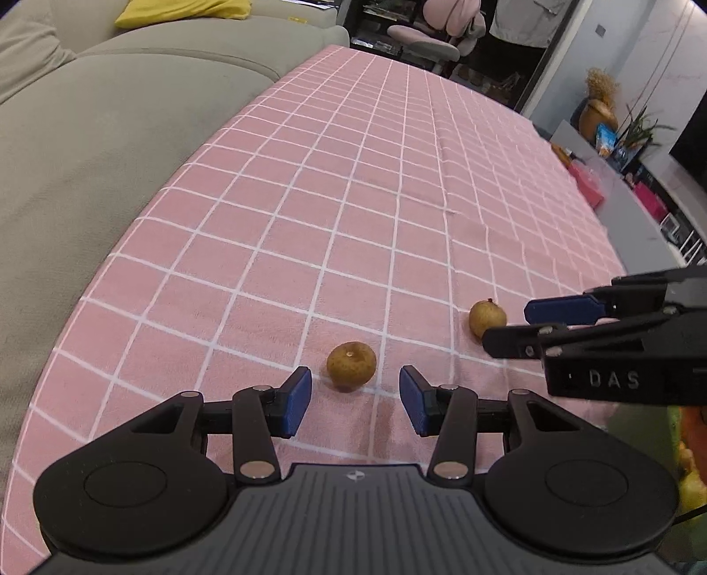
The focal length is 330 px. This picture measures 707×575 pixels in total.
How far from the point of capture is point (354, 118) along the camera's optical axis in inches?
15.30

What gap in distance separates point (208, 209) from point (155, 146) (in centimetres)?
13.8

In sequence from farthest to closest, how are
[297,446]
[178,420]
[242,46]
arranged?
1. [242,46]
2. [297,446]
3. [178,420]

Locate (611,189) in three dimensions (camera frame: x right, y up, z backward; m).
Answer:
(1.559, 0.651, -1.484)

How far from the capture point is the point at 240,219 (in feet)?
0.75

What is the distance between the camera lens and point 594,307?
155 millimetres

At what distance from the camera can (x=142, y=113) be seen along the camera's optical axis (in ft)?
0.95

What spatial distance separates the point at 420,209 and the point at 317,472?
0.899 feet

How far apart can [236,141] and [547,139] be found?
292.3 centimetres

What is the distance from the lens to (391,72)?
0.63 meters

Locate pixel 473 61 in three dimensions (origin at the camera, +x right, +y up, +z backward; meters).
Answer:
(1.273, 2.555, -2.748)

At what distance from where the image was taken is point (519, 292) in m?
0.27

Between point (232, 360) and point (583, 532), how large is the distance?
0.17m

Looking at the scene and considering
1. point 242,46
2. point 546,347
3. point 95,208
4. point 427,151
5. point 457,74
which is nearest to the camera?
point 546,347

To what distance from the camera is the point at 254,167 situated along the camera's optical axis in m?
0.27

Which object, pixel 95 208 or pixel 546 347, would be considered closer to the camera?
pixel 546 347

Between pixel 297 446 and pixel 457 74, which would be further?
pixel 457 74

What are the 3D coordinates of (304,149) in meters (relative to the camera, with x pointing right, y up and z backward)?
(-0.053, 0.150, -0.311)

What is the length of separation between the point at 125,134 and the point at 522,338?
0.41 m

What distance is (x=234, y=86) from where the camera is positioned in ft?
1.36

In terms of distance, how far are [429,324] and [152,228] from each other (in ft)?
0.69

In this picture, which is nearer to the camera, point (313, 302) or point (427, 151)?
point (313, 302)

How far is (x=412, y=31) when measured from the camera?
5.139 feet
